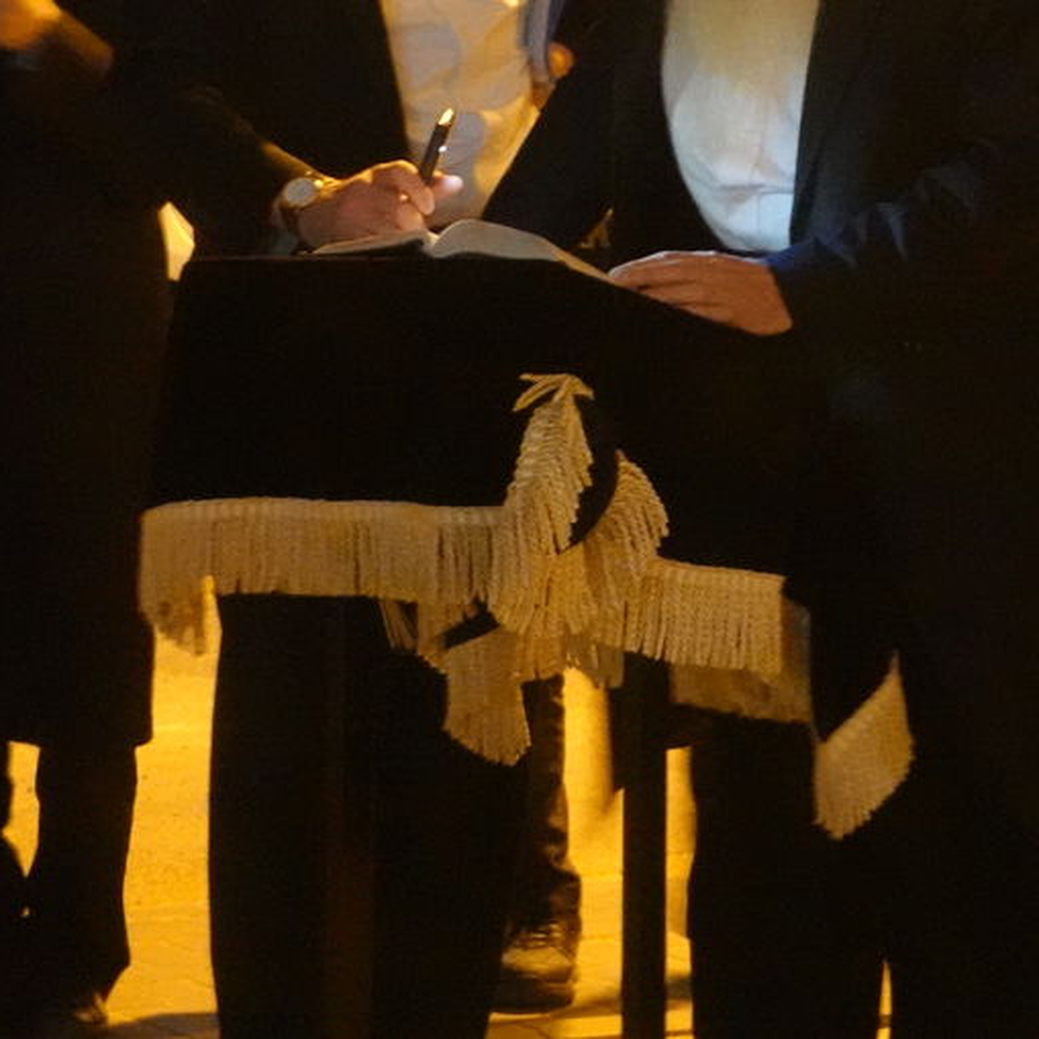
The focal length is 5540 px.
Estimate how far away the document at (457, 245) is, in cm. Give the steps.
Edges: (309, 254), (606, 276)
Physical span ≈ 26.9 cm
Apparent span = √((606 - 309)² + (276 - 254)²) = 298 px
Depth = focal length × physical span / apparent span = 5540 × 26.9 / 298 = 500.1 cm
